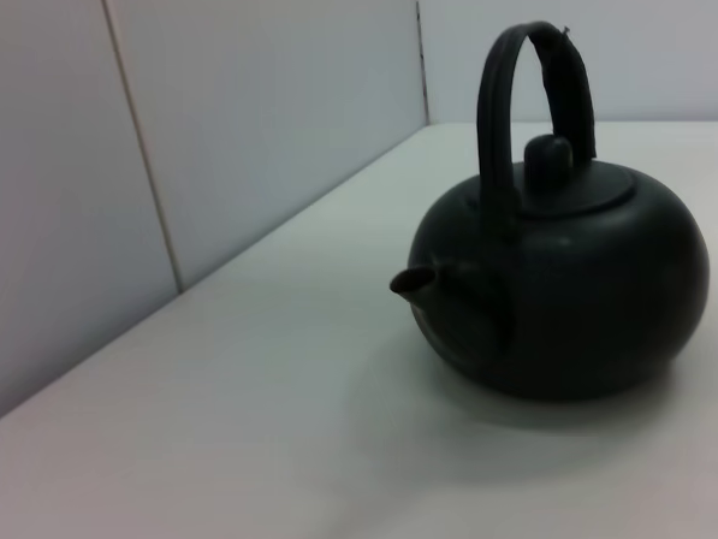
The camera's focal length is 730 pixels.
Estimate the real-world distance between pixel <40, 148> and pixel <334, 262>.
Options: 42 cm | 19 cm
19 cm
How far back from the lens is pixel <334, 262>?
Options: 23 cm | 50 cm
50 cm
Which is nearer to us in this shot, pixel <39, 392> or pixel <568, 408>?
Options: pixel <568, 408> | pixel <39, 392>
pixel <568, 408>
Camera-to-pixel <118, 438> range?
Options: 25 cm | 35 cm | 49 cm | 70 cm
35 cm
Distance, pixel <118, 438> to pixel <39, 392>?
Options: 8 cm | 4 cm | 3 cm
8 cm
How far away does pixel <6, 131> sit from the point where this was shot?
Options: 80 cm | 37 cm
37 cm
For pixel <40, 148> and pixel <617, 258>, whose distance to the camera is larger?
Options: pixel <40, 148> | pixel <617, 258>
pixel <40, 148>
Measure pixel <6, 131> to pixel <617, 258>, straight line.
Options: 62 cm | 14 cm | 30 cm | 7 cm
30 cm
